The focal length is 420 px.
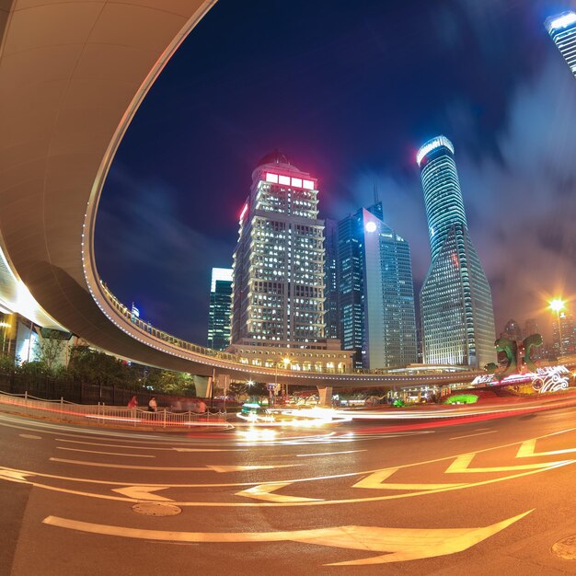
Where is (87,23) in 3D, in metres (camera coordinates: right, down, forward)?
(-6.16, -8.14, 12.85)

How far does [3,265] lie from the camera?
36.7m

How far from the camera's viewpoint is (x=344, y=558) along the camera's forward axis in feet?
16.7

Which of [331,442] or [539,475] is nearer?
[539,475]

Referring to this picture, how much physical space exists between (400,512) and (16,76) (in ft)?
57.2

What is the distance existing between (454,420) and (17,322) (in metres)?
63.9

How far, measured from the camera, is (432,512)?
7.00 m

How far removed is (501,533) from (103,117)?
19.5m

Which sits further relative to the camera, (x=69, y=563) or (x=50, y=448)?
(x=50, y=448)

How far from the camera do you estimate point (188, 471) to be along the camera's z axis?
36.6 ft

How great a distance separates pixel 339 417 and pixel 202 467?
36.6 metres

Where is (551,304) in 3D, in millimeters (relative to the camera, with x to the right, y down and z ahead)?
(18449, 1127, 29219)

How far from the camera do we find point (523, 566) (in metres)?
4.77

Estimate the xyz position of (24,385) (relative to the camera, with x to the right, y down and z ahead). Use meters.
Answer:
(-25.93, 9.55, 41.06)

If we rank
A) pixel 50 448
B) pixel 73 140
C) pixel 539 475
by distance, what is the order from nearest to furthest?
1. pixel 539 475
2. pixel 50 448
3. pixel 73 140

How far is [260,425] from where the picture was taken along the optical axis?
3441 cm

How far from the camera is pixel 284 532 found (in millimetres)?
6090

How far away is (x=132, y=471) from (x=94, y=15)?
1314cm

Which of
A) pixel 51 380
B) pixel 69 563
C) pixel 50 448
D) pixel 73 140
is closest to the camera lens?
pixel 69 563

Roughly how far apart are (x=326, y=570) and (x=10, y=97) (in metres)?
18.3

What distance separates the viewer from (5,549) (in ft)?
16.4

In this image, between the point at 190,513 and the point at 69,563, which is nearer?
the point at 69,563

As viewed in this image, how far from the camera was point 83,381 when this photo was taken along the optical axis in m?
42.9
